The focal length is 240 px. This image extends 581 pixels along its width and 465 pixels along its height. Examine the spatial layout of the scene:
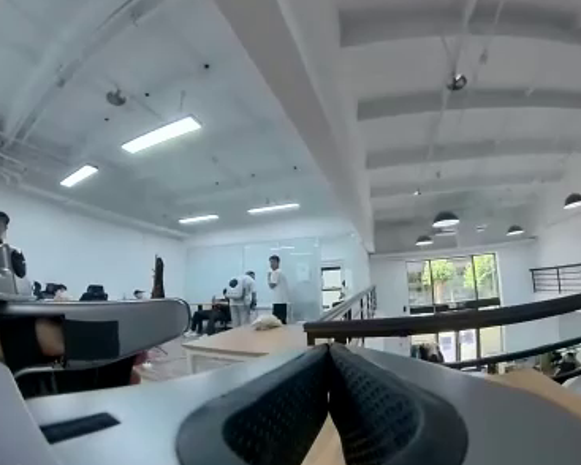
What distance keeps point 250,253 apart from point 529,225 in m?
7.804

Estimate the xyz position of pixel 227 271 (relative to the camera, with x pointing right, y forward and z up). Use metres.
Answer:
(-1.660, 6.244, -1.003)

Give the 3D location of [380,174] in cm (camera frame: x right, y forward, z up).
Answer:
(197.2, 496.3, 129.7)

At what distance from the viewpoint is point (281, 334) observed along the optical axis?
199.6 cm

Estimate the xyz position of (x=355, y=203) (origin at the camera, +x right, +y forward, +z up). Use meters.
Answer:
(0.827, 2.983, 0.381)

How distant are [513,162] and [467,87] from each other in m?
2.747

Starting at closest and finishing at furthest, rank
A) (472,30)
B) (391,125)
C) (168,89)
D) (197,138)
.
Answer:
(472,30), (168,89), (391,125), (197,138)

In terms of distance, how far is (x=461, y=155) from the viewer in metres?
3.772

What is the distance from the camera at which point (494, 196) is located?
15.866 feet

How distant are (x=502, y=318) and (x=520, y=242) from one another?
682.6 cm

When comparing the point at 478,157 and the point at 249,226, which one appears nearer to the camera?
the point at 478,157

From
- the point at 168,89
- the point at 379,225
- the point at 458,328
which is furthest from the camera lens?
the point at 379,225

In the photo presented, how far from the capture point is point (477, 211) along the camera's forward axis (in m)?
5.388

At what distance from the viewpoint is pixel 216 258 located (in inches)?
254.08

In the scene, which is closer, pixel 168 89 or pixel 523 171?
pixel 168 89

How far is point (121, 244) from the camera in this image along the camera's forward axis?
557.4 centimetres

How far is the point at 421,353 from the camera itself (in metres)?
5.275

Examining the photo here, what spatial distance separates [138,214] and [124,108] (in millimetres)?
3429

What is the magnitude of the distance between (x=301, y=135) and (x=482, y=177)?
5.264 metres

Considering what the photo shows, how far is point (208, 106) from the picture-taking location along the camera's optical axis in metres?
3.269

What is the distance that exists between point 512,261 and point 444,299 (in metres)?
2.298

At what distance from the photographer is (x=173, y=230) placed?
6569 mm

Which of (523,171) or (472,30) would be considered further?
(523,171)
